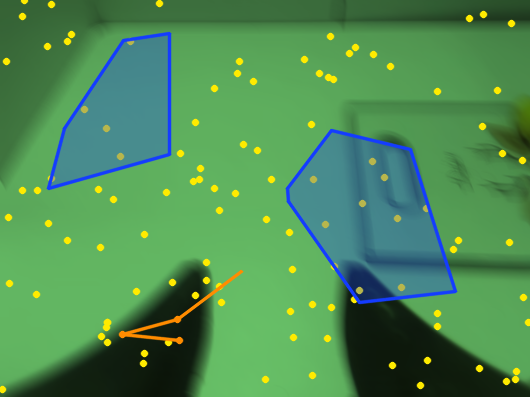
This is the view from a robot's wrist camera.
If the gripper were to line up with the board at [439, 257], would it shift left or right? Right.
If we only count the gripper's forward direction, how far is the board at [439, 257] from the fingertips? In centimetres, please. 22.0 cm.
